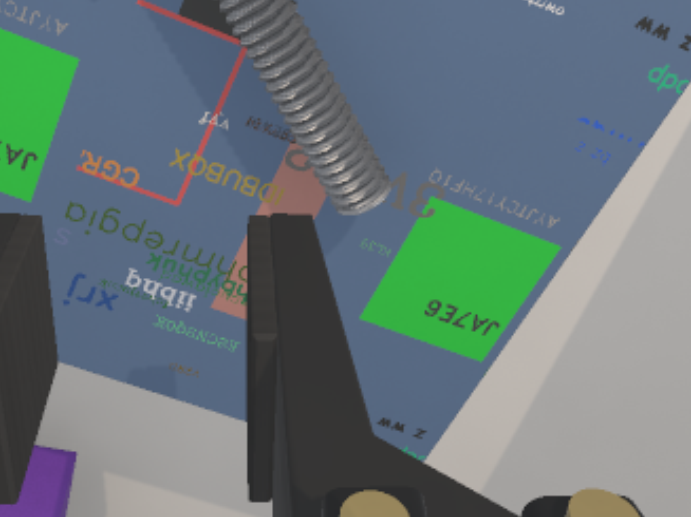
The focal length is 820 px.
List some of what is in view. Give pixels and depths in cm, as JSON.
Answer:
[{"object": "box", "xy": [66, 53], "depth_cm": 11.9}]

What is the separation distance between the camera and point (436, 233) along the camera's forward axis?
14.3 centimetres

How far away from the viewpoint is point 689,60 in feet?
0.42

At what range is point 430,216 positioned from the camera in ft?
0.46

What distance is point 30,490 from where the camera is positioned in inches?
8.45

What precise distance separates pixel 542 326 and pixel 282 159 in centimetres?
11.1

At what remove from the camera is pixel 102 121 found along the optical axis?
0.413 ft

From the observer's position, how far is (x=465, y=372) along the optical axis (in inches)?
6.30

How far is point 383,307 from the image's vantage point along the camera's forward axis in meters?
0.15

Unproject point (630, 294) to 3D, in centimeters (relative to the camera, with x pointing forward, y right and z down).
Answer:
(21.6, 7.1, 0.8)

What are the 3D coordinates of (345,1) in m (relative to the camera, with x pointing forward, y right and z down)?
(0.119, 0.000, -0.038)

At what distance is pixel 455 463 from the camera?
0.800 ft
